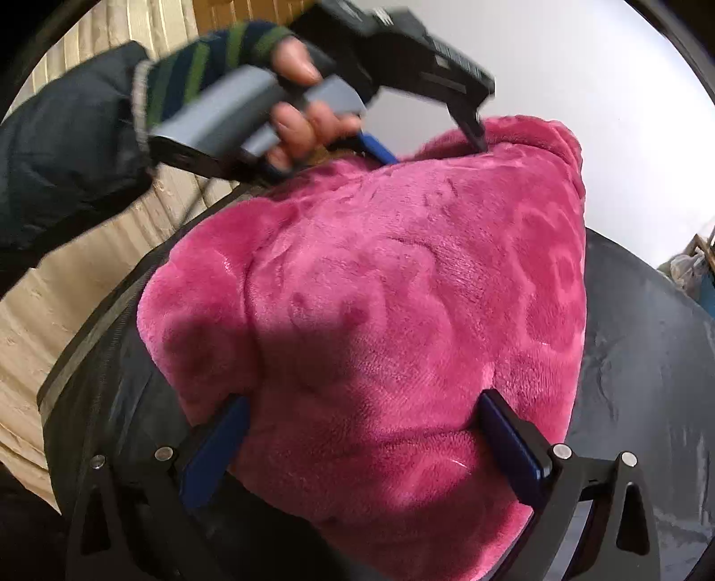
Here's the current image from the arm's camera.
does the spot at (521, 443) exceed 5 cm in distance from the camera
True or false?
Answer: true
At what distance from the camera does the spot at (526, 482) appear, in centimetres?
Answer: 6.0 cm
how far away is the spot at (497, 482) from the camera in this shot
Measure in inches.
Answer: 3.0 in
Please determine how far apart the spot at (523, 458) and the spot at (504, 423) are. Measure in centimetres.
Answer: 1.6 cm
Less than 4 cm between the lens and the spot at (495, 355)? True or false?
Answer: false
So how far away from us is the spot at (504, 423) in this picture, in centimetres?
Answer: 7.9 cm
